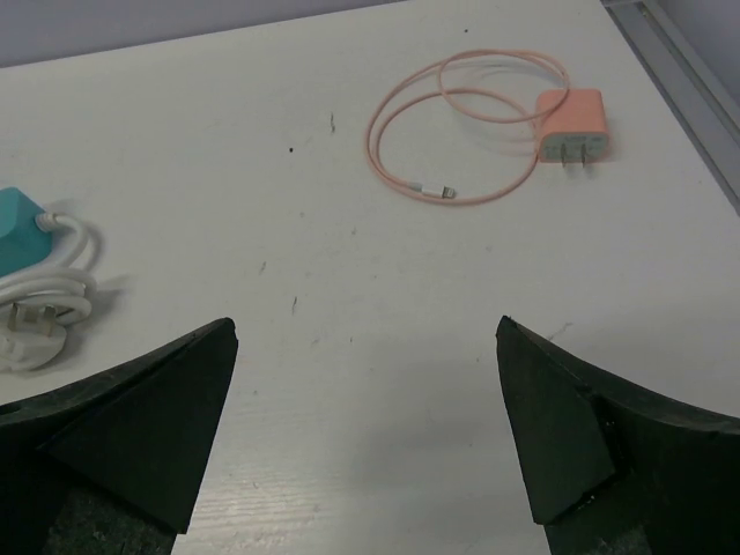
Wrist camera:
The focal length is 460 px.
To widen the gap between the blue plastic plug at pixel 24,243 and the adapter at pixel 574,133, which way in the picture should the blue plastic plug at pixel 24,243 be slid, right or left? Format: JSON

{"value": "left"}

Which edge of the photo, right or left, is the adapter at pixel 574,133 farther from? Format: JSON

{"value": "left"}

